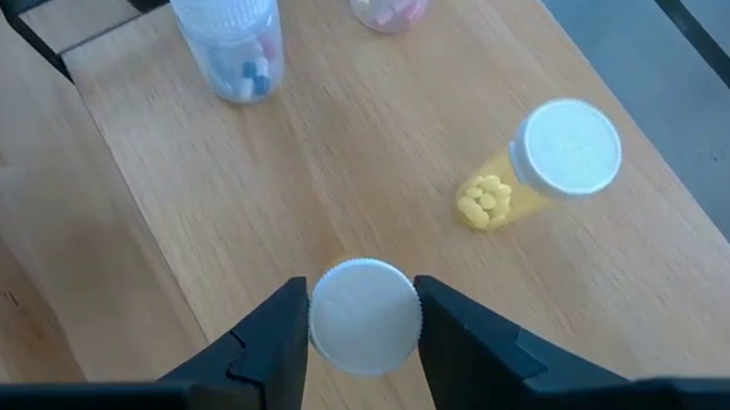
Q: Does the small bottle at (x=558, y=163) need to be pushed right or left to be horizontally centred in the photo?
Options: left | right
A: left
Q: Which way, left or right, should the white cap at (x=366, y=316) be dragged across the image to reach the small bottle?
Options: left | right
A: right
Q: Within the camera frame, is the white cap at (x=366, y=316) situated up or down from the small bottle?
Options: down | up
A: down
